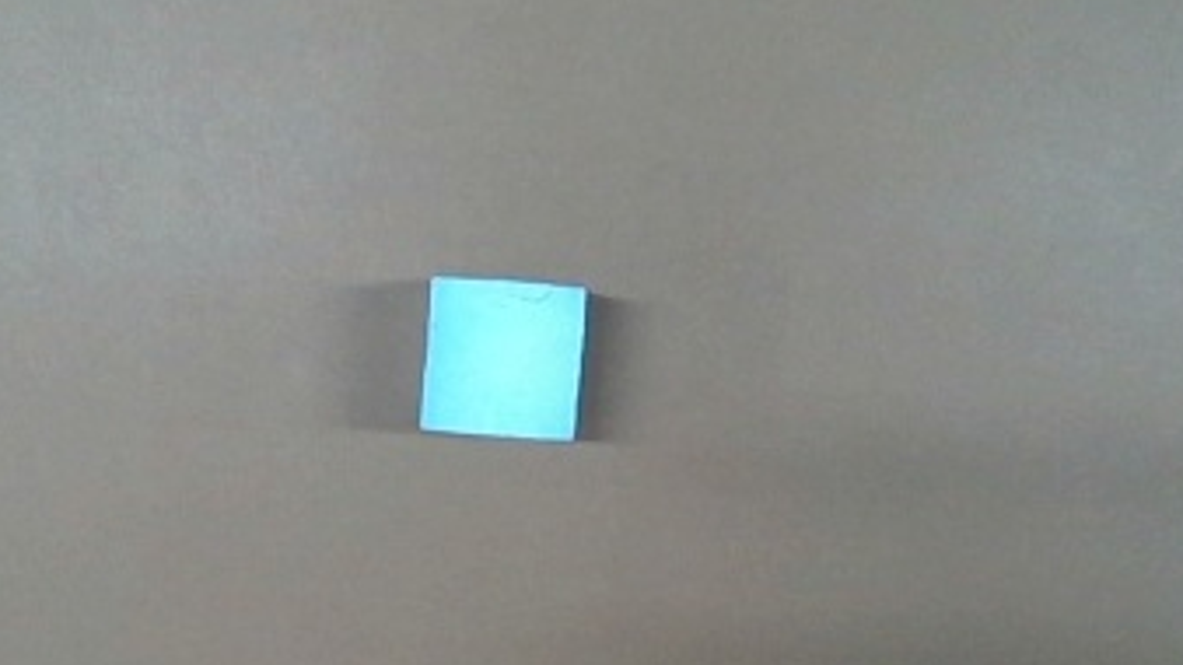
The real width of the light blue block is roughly 2.3 inches.
